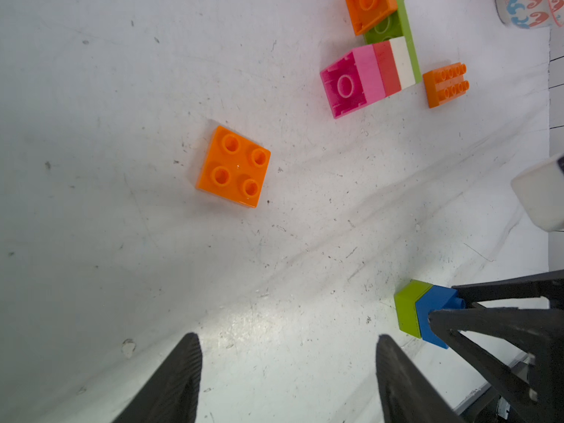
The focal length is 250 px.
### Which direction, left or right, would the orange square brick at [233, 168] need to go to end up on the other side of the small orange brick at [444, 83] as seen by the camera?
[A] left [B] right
[B] right

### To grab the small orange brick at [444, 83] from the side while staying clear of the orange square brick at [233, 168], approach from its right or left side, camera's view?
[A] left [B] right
[B] right

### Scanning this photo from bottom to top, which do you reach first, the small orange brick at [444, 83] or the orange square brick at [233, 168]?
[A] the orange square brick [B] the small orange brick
[A] the orange square brick

